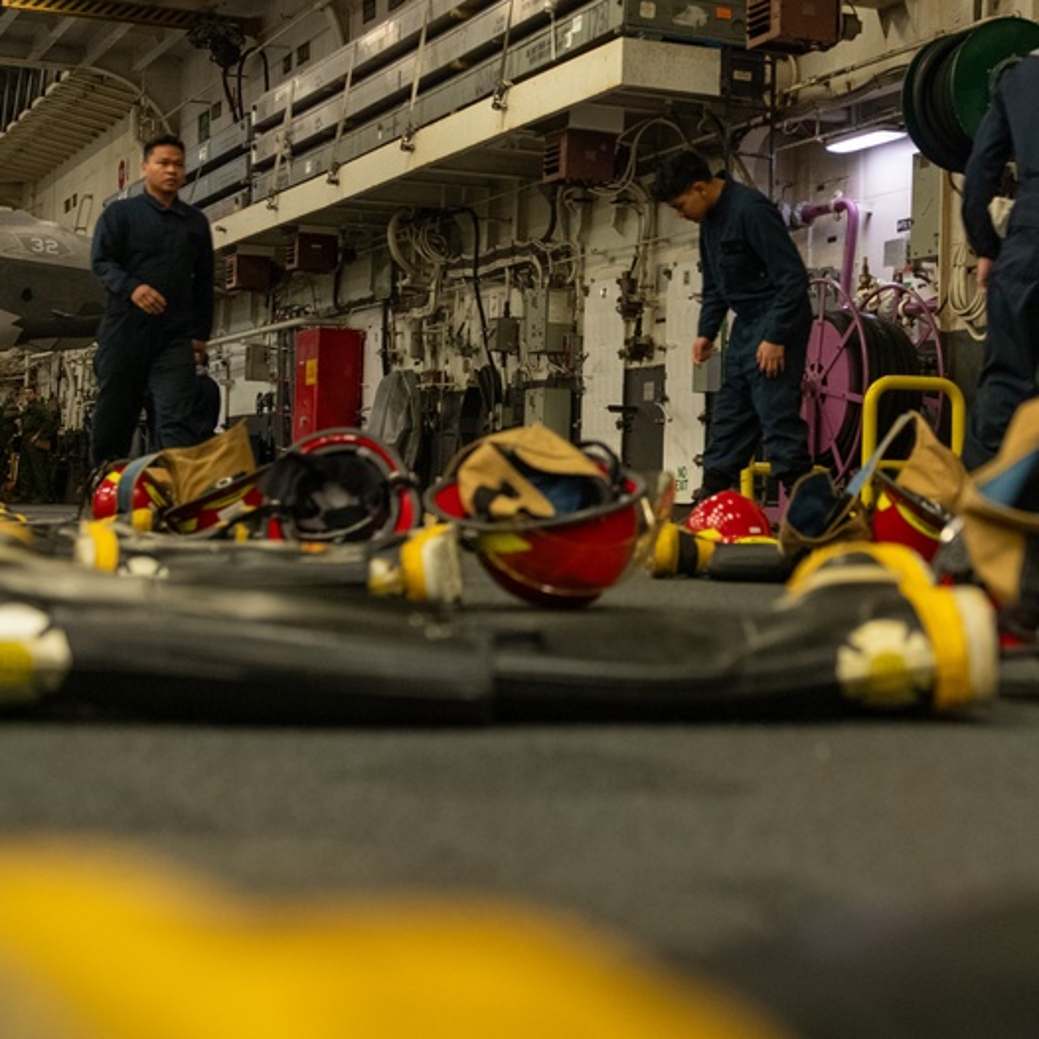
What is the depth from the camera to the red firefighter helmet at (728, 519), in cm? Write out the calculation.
Opposite edges: (683, 522), (765, 511)
Real size parallel to the image plane ~ 24.2 cm
Size in the image = sqrt((765 - 683)**2 + (522 - 511)**2) = 83 px
Focal length ~ 1750 px
Distance = focal length * real size / size in the image = 1750 * 24.2 / 83 = 510.2 cm
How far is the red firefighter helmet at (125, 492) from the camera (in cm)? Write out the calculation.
Opposite edges: (89, 499), (171, 500)
Real size parallel to the image plane ~ 19.1 cm
Size in the image = sqrt((171 - 89)**2 + (500 - 499)**2) = 82 px
Distance = focal length * real size / size in the image = 1750 * 19.1 / 82 = 407.6 cm
